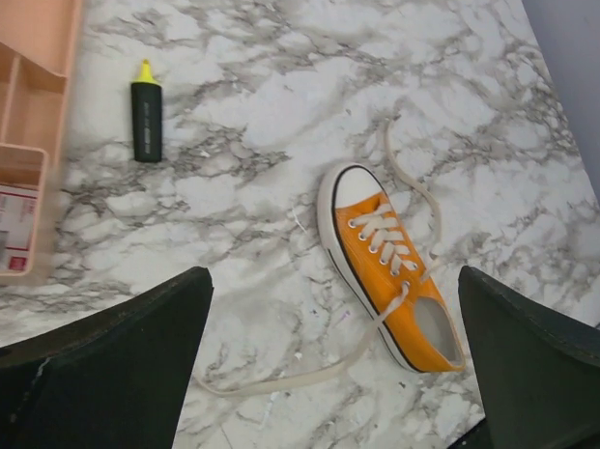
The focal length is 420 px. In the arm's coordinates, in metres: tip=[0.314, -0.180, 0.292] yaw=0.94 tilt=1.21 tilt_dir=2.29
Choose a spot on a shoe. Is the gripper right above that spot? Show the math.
Shoe: pixel (373, 255)
Where the gripper would land: (194, 316)
Error right in the image ≈ 0.167 m
Error up in the image ≈ 0.065 m
Image right, in the arm's axes = (cos(yaw), sin(yaw)) = (cos(0.94), sin(0.94)) = (0.590, 0.808)
Image up, in the arm's axes = (-sin(yaw), cos(yaw)) = (-0.808, 0.590)
Move = error right × image right + error up × image up = 0.167 × (0.590, 0.808) + 0.065 × (-0.808, 0.590) = (0.046, 0.173) m
Target = tip + move = (0.314, -0.180) + (0.046, 0.173) = (0.360, -0.007) m
Length of the move = √(0.046² + 0.173²) = 0.179 m
Lined up (within 0.02 m)? 0.179 ≥ 0.02, so no
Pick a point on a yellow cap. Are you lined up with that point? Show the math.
Yellow cap: pixel (146, 75)
Where the gripper would land: (194, 316)
Error right in the image ≈ -0.068 m
Error up in the image ≈ 0.218 m
Image right, in the arm's axes = (cos(yaw), sin(yaw)) = (cos(0.94), sin(0.94)) = (0.590, 0.808)
Image up, in the arm's axes = (-sin(yaw), cos(yaw)) = (-0.808, 0.590)
Move = error right × image right + error up × image up = -0.068 × (0.590, 0.808) + 0.218 × (-0.808, 0.590) = (-0.216, 0.074) m
Target = tip + move = (0.314, -0.180) + (-0.216, 0.074) = (0.098, -0.106) m
Length of the move = √((-0.216)² + 0.074²) = 0.228 m
Lined up (within 0.02 m)? 0.228 ≥ 0.02, so no
